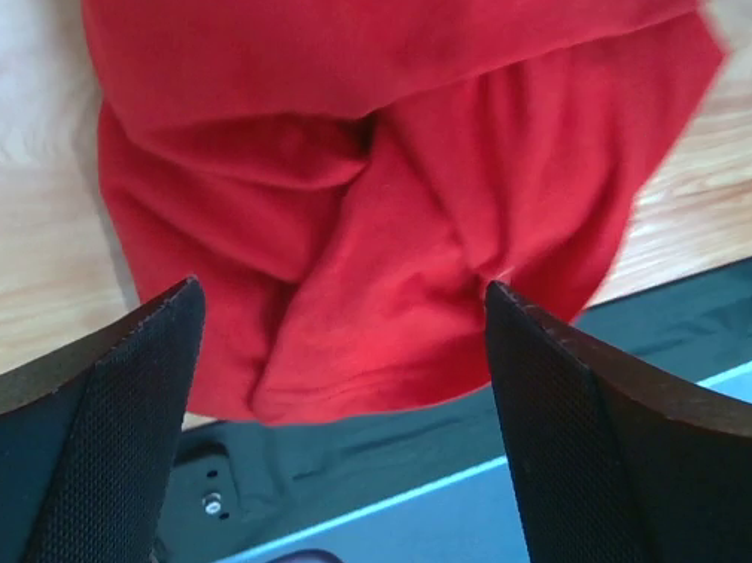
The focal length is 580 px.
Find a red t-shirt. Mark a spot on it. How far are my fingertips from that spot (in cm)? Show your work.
Where the fingertips would meet: at (342, 292), depth ≈ 14.9 cm
Red t-shirt: at (367, 75), depth ≈ 18.5 cm
Forward = object depth - fingertip depth = 18.5 - 14.9 = 3.6 cm
Right of the fingertips ≈ 0.8 cm
Down from the fingertips ≈ -6.4 cm
Total distance = sqrt(forward^2 + right^2 + down^2) = sqrt(3.6^2 + 0.8^2 + (-6.4)^2) = 7.4 cm
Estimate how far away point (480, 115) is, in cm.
20.4
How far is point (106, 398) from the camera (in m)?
0.088
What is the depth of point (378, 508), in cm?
39.0
